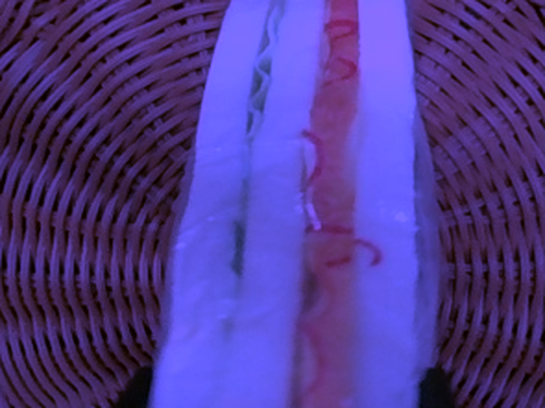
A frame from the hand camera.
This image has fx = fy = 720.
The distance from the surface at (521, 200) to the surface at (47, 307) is 155 millimeters.
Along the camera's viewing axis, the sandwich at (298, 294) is 150 millimeters out.
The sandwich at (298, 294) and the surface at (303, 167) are 29 millimeters apart.
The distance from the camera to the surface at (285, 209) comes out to 157 millimeters.
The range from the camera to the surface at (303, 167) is 160 millimeters.
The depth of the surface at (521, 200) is 212 millimeters.
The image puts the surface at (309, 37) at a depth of 176 millimeters.
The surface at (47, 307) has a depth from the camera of 243 millimeters.
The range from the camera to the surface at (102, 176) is 234 millimeters.
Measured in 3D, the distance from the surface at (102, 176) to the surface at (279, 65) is 85 millimeters.
